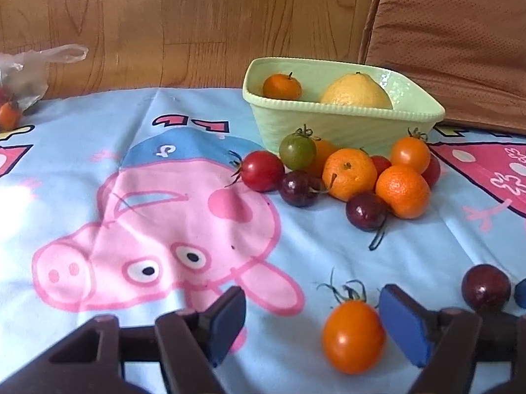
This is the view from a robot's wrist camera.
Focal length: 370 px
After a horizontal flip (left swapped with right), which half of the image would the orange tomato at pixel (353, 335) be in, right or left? Left.
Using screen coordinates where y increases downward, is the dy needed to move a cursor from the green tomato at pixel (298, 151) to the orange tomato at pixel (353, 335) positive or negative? Positive.
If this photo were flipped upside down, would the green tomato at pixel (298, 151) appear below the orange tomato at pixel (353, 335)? Yes.
